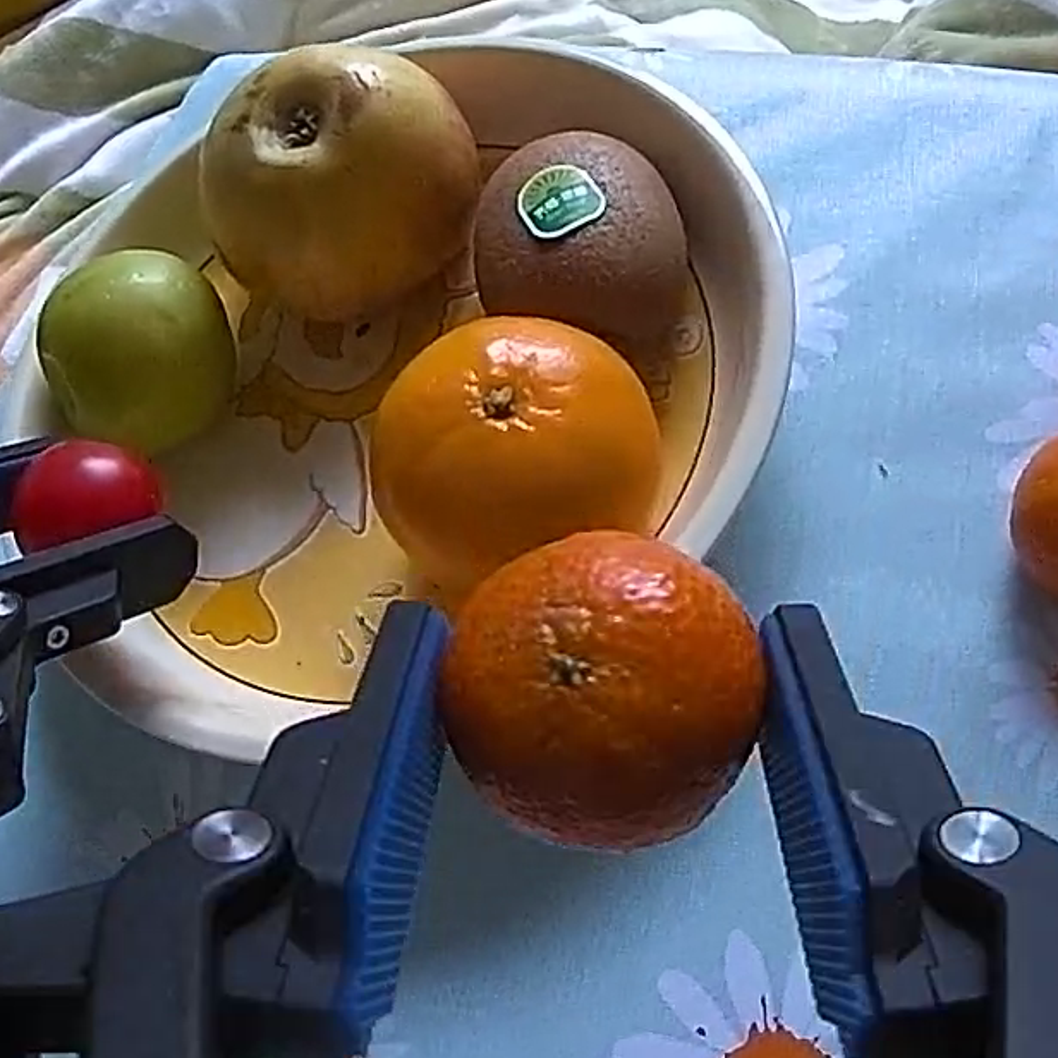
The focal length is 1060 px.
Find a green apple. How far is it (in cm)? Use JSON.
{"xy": [138, 351], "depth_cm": 23.3}
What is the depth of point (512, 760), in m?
0.103
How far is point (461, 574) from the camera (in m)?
0.197
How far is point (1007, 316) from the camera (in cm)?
24.6
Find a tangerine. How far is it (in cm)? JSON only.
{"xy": [605, 668], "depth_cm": 10.2}
